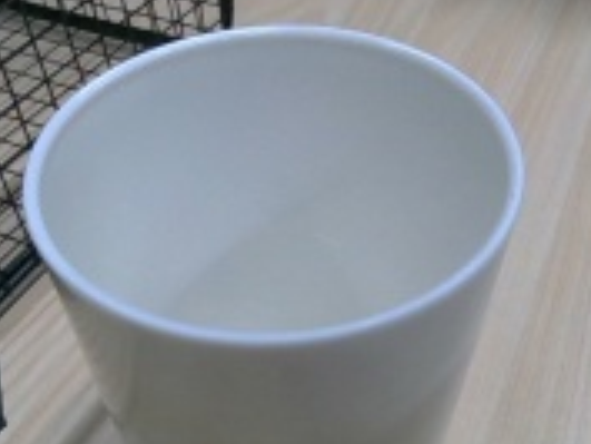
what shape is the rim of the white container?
round
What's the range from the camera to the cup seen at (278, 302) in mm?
176 mm
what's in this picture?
an empty white cup on a light wood-look surface, with a black wire mesh object behind it.
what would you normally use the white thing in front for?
it's normally used for holding drinks.
